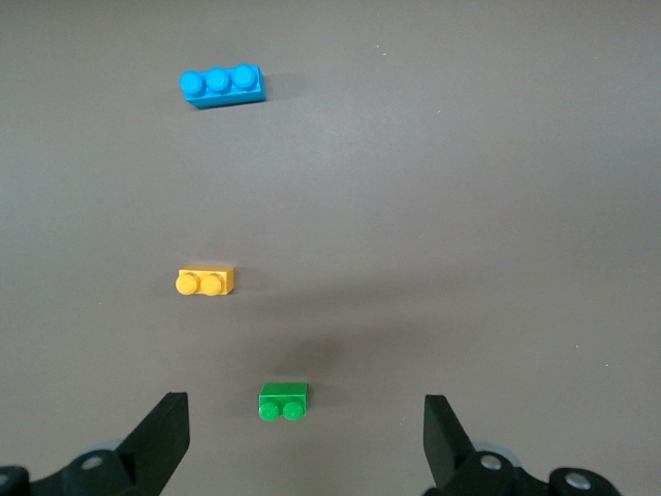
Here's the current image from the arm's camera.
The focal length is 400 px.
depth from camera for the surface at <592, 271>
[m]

0.552

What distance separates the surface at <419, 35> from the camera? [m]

0.508

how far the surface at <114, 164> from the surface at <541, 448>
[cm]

73.2

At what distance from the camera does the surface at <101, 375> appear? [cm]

57.5

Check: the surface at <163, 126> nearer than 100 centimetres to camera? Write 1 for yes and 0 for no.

1

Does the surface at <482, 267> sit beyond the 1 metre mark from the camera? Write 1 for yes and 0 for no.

0

